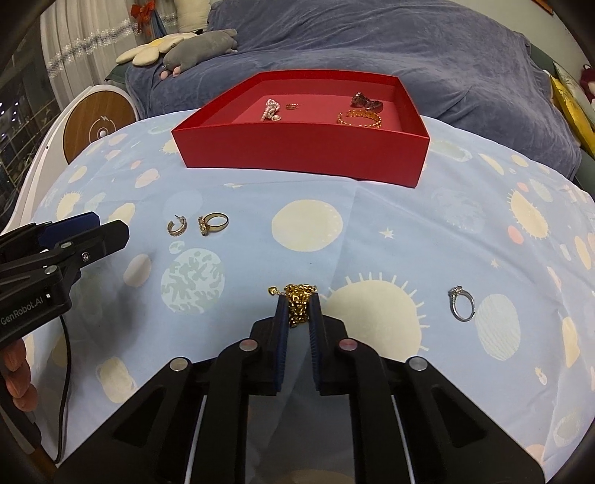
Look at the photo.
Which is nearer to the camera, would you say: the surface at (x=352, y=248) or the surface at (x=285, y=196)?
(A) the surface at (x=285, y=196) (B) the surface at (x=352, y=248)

(B)

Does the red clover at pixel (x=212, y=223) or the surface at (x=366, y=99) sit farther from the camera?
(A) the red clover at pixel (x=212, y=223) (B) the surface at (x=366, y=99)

(B)

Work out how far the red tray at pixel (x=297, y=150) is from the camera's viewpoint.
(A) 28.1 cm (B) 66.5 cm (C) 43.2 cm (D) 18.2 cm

(D)

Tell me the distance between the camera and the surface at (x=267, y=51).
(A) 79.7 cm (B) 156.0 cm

(A)

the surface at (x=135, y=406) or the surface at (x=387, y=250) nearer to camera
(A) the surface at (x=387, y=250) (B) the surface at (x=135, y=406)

(B)

